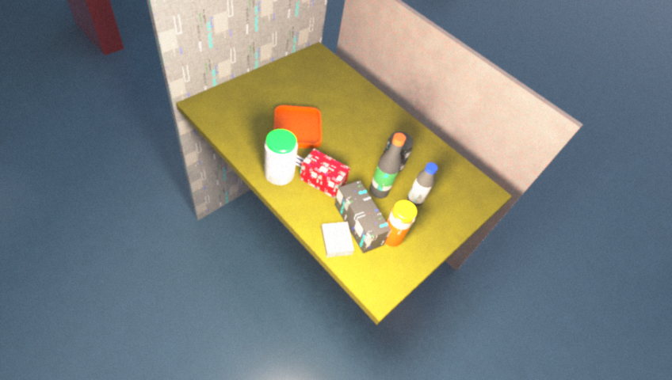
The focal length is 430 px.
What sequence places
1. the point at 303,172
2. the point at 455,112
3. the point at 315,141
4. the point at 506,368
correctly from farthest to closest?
the point at 506,368 → the point at 455,112 → the point at 315,141 → the point at 303,172

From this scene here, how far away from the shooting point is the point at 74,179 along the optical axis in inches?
76.12

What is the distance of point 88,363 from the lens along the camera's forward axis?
150.7 cm

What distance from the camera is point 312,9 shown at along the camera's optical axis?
1.496m

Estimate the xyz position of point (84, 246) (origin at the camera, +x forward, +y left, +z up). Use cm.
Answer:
(175.6, 103.6, -23.3)

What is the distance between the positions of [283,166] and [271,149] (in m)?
0.065

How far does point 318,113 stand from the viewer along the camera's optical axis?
1.398m

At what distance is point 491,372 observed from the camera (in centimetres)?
169.8

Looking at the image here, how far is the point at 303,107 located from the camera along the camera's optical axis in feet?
4.582

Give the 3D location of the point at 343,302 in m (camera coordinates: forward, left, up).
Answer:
(1.777, -0.031, -0.471)

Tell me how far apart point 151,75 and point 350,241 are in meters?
1.842

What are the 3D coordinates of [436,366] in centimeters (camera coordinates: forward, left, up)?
(168.0, -39.5, -69.5)

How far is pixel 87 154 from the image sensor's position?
79.59 inches

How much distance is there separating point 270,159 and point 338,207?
229 millimetres

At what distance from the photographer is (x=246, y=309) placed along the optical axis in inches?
67.02

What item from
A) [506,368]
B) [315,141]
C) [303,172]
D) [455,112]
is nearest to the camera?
[303,172]

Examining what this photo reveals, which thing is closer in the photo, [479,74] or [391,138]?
[391,138]

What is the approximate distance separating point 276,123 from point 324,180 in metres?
0.298

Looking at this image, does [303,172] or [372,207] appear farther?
[303,172]

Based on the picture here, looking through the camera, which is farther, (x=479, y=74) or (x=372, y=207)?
(x=479, y=74)

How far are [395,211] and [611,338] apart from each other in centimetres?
145.8

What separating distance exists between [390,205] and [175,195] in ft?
3.778

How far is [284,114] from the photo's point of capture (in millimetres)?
1384
